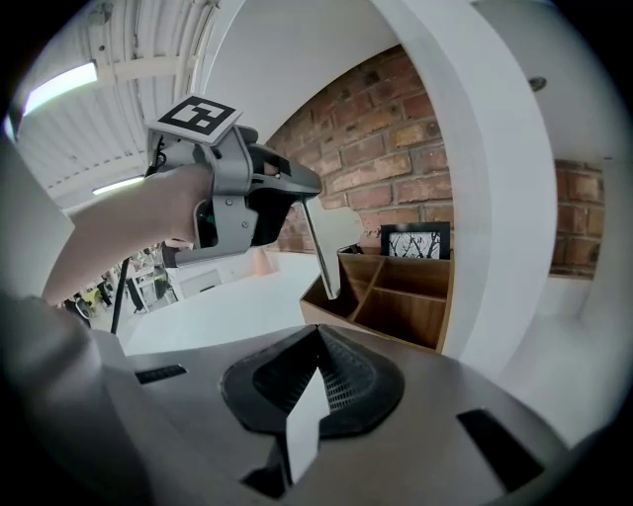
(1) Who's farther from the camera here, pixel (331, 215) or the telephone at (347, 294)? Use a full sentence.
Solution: The camera can't see the telephone from here.
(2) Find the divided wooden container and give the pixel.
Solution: (400, 301)
